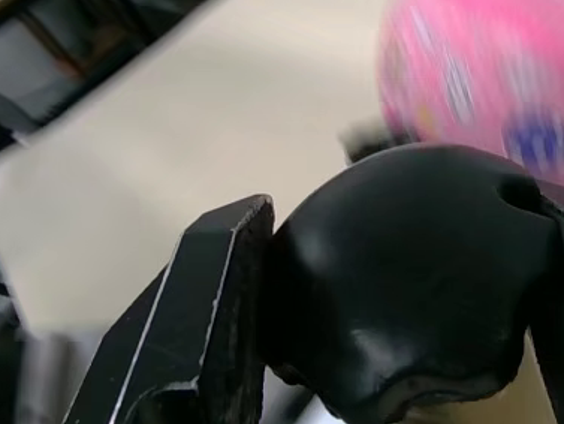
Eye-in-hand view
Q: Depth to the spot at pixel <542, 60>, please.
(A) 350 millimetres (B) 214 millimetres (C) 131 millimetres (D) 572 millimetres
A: (B) 214 millimetres
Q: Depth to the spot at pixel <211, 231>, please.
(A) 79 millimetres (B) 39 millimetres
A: (A) 79 millimetres
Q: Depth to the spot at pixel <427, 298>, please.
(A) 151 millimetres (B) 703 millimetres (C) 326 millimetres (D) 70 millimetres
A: (D) 70 millimetres
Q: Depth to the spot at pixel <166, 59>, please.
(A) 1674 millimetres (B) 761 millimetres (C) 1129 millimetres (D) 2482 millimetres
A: (B) 761 millimetres
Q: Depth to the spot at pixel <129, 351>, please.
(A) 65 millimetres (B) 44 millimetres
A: (A) 65 millimetres
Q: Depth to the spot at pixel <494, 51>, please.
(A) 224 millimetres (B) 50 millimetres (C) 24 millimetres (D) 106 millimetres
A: (A) 224 millimetres
